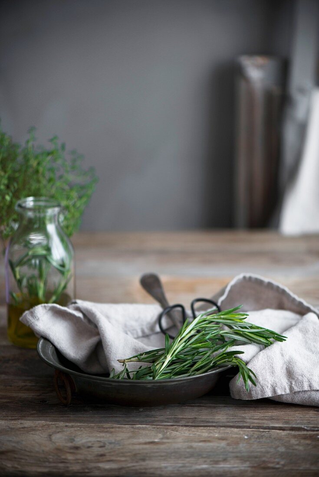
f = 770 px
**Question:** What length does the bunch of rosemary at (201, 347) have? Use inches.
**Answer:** 7 inches or so.

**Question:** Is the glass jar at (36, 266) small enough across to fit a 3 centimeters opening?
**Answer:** no

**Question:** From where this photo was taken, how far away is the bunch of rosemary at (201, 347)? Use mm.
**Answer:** It's 782 millimeters away.

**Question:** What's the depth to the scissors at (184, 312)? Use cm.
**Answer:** It's 90 centimeters away.

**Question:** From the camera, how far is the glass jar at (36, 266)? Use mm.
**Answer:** I'd estimate 916 millimeters.

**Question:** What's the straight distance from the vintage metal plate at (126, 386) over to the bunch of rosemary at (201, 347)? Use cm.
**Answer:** Just about 9 centimeters.

